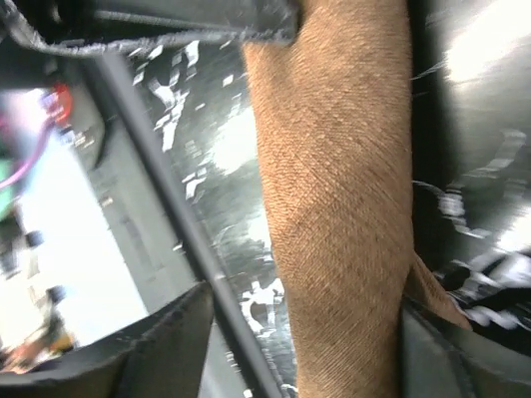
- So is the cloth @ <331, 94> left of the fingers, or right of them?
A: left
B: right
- B
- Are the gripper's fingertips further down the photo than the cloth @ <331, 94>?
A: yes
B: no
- A
